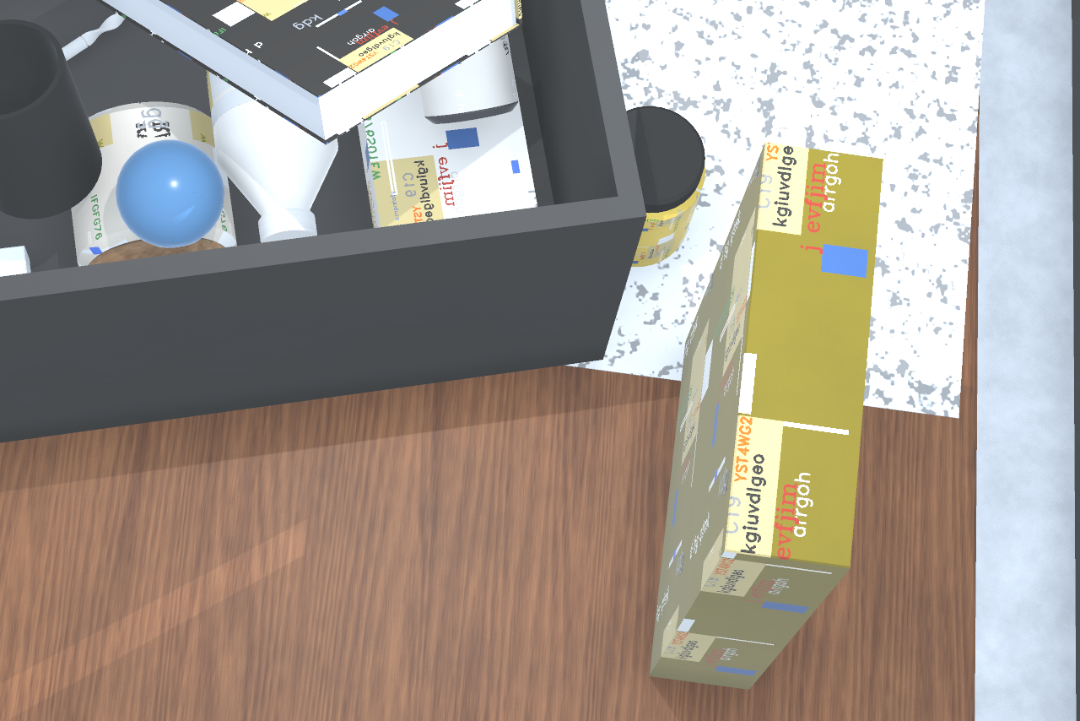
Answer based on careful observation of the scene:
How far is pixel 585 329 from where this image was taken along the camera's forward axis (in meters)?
1.305

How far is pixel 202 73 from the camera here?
4.588 feet

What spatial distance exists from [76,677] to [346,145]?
0.344 meters

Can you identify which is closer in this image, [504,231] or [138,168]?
[504,231]

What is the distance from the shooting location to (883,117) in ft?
4.673

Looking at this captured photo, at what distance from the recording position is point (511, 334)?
1.292 meters

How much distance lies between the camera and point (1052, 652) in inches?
77.09

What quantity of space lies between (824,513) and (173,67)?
0.547 metres

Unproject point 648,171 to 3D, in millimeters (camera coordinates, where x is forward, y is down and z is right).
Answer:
(1297, -103, 59)

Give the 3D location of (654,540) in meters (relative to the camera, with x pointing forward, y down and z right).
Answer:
(1.332, 0.101, 0.064)

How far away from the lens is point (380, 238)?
1.141 metres

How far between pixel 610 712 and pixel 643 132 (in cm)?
31.8

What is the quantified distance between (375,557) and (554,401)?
5.37 inches

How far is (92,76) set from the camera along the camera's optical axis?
1393 millimetres

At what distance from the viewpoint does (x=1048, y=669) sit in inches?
76.89

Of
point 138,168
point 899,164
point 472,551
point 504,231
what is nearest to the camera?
point 504,231

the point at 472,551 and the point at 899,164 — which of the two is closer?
the point at 472,551
